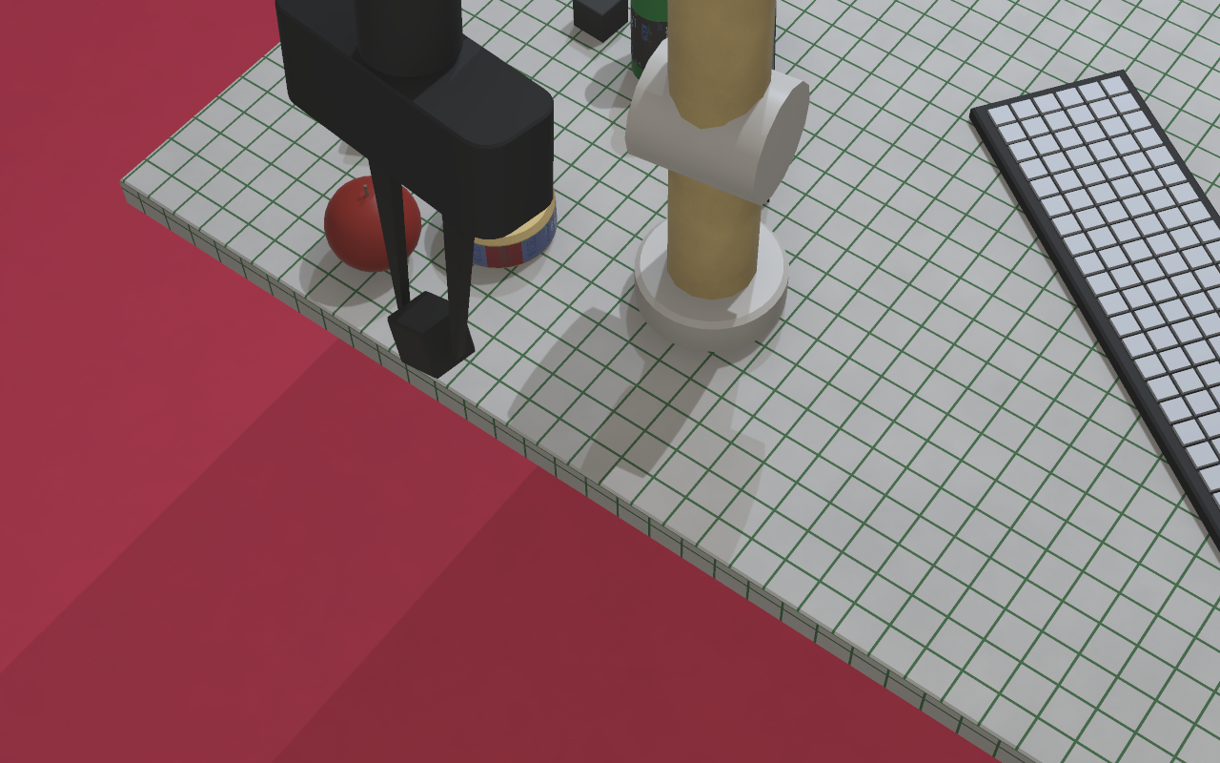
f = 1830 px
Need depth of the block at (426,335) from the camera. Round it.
Approx. 0.9m
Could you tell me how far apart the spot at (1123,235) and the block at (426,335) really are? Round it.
Approx. 0.7m
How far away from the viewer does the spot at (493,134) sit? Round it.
Approx. 0.7m
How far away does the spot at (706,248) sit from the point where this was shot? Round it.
Approx. 1.2m
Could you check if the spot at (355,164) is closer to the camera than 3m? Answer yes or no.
Yes
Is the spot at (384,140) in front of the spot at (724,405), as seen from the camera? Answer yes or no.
Yes
